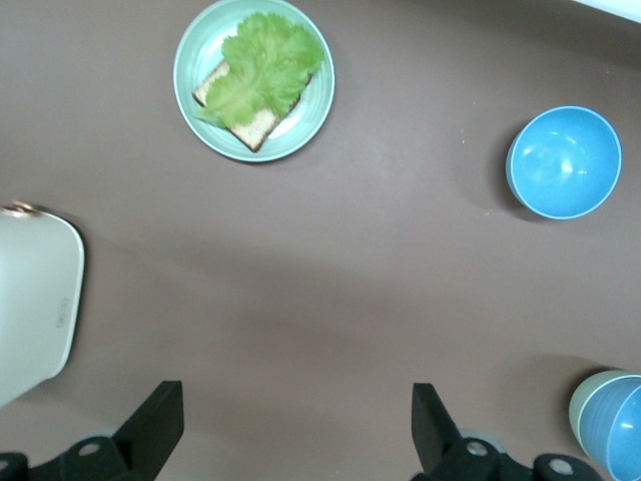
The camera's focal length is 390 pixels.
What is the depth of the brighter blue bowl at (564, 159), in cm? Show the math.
Physical size ≈ 13.1 cm
Edge pixels: (527, 124), (603, 201)
Size in the image = √((603 − 527)² + (201 − 124)²) = 108 px
Distance from the camera = focal length × physical size ÷ size in the image = 390 × 13.1 ÷ 108 = 47.3 cm
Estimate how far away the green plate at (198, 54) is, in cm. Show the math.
Physical size ≈ 20.1 cm
Edge pixels: (174, 81), (335, 81)
Size in the image = 335 − 174 = 161 px
Distance from the camera = focal length × physical size ÷ size in the image = 390 × 20.1 ÷ 161 = 48.7 cm
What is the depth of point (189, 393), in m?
0.556
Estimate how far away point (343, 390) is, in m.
0.553
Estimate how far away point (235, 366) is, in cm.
55.1
